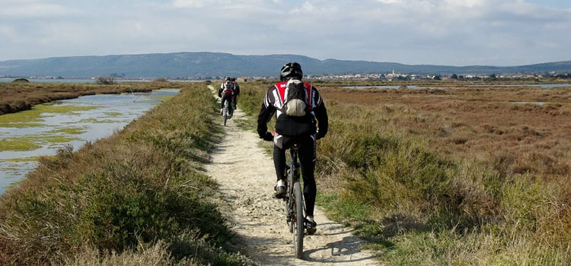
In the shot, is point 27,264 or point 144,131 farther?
point 144,131

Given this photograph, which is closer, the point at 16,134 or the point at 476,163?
the point at 476,163

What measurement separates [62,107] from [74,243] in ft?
124

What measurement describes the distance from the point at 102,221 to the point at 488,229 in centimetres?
377

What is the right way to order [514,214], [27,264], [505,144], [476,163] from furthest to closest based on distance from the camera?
[505,144] → [476,163] → [514,214] → [27,264]

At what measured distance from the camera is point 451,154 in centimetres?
1370

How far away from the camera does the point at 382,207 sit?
6520 millimetres

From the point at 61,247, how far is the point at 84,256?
0.57 m

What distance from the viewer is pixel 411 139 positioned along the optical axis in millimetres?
11641

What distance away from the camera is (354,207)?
6.81 m

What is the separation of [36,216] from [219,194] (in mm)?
3718

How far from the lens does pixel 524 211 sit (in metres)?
5.10

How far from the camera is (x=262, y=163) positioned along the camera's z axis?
10.9 m

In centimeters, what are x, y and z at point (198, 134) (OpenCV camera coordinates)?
(-250, 3, 1380)

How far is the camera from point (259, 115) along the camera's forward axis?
5.07 meters

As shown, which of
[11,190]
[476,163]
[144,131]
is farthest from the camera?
[144,131]

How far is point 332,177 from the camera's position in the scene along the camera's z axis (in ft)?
28.2

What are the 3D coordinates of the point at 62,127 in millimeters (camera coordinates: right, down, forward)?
(-10743, -275, 23266)

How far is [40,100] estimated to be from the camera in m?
43.3

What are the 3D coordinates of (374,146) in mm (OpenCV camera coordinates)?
(1756, 264, 9547)

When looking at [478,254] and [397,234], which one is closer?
[478,254]

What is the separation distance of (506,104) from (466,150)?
27.8m

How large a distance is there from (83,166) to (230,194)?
2.53m
